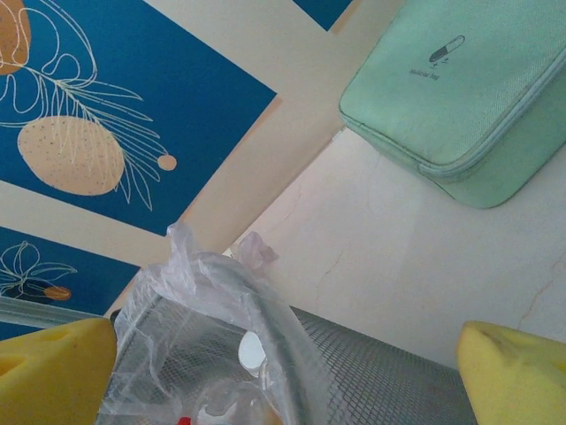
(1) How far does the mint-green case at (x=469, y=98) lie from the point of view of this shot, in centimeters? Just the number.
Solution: 33.1
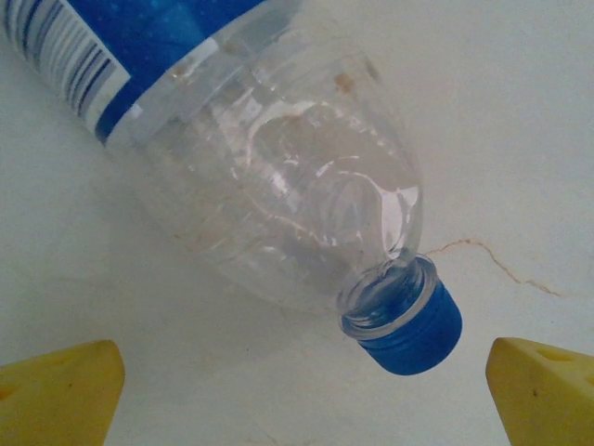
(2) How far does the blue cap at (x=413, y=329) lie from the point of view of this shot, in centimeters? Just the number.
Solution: 9.5
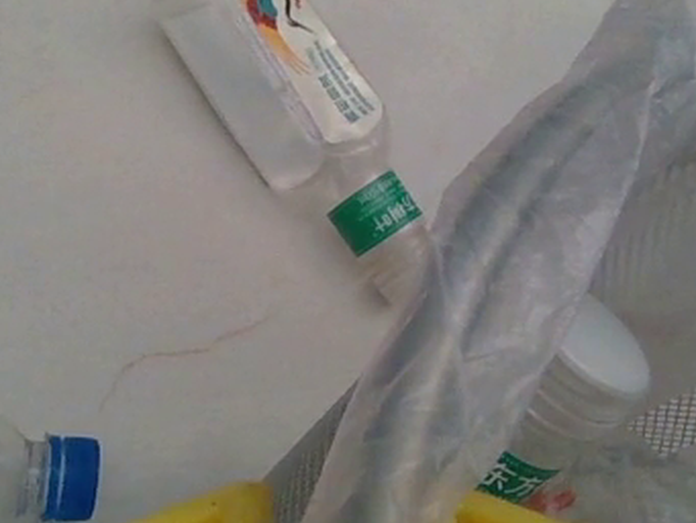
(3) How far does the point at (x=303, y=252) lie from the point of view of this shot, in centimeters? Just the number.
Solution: 41.4
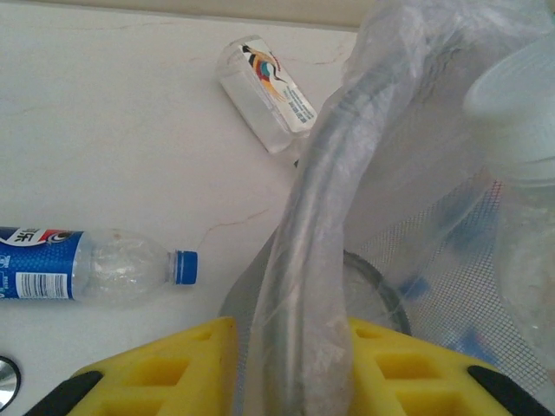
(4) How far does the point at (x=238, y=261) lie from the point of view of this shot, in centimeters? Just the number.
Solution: 35.7
